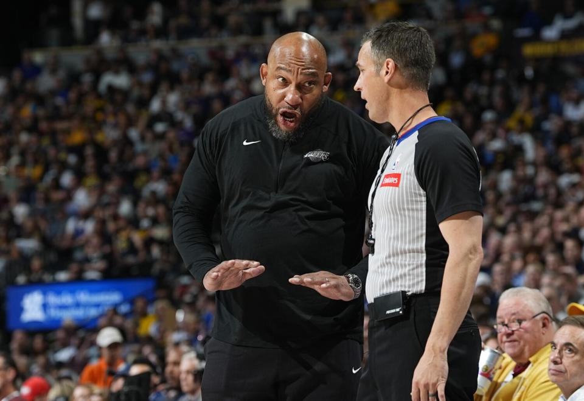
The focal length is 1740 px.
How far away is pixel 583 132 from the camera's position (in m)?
28.2

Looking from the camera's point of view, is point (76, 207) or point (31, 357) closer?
point (31, 357)

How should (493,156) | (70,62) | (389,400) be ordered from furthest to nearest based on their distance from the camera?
(70,62), (493,156), (389,400)

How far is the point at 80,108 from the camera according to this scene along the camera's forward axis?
38.4 meters

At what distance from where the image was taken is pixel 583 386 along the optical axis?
798 centimetres

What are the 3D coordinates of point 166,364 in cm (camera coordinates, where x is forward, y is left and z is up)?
(1612, 116, -152)

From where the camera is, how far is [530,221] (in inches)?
896

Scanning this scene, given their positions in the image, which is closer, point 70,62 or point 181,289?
point 181,289

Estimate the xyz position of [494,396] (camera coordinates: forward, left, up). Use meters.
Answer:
(8.73, -1.02, -0.98)

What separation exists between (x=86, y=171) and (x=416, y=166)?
29018 mm

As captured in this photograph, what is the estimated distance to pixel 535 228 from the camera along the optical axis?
2209 cm

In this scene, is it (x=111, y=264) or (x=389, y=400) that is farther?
(x=111, y=264)

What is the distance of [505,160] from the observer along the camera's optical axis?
28.1 metres

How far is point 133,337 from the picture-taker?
2289 centimetres

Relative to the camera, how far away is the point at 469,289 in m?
5.29

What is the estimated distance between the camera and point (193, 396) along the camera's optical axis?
13.0 m

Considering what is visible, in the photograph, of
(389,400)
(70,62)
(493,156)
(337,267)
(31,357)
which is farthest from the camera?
(70,62)

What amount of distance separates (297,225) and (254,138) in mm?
484

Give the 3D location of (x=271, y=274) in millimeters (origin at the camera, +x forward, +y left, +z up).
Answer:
(6770, 79, -287)

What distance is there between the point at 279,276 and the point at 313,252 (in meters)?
0.16

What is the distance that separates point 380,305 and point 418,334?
8.6 inches

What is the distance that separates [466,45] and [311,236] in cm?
2861

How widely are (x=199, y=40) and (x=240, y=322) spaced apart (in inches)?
1323
